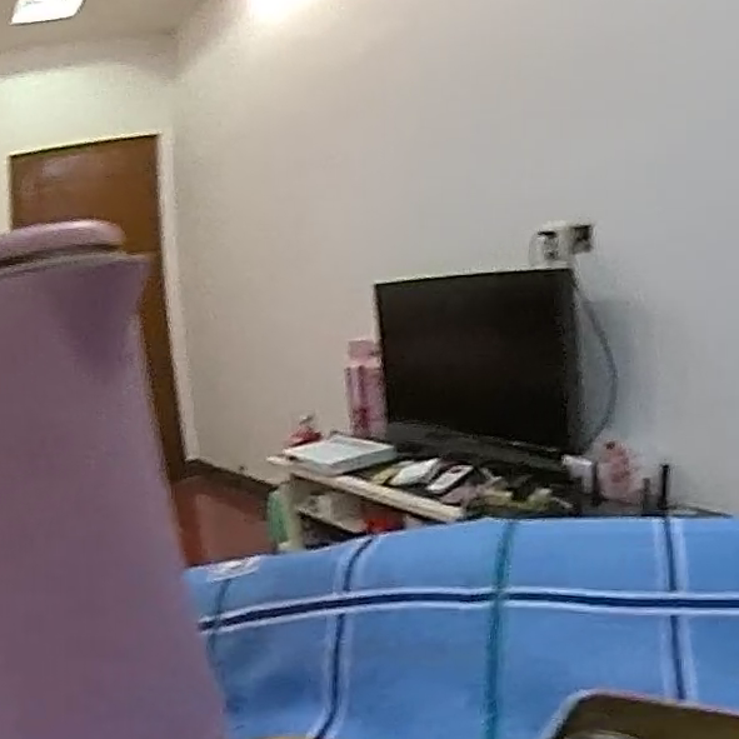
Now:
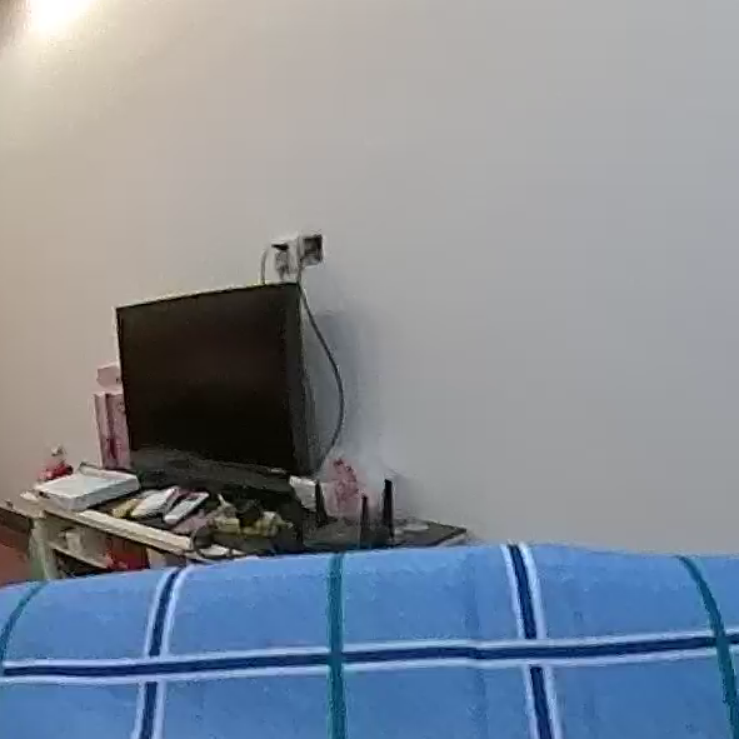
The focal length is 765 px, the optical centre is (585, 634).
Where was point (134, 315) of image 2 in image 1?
[392, 292]
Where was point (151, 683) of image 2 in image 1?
[673, 615]
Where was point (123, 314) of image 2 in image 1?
[381, 290]
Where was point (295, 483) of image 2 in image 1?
[570, 462]
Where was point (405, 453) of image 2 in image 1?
[675, 439]
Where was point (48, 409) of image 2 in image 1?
[284, 380]
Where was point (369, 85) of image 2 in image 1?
[631, 82]
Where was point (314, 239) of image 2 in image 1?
[583, 228]
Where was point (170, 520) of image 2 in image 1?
[435, 490]
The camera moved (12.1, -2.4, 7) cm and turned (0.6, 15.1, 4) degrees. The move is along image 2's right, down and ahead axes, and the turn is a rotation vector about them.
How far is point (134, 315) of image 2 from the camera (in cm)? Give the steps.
Same point in image 1: (392, 292)
Lens distortion: too large to triangulate
Depth ≈ 167.4 cm
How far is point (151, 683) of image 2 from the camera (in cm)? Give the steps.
Same point in image 1: (673, 615)
Lens distortion: too large to triangulate
Depth ≈ 26.9 cm
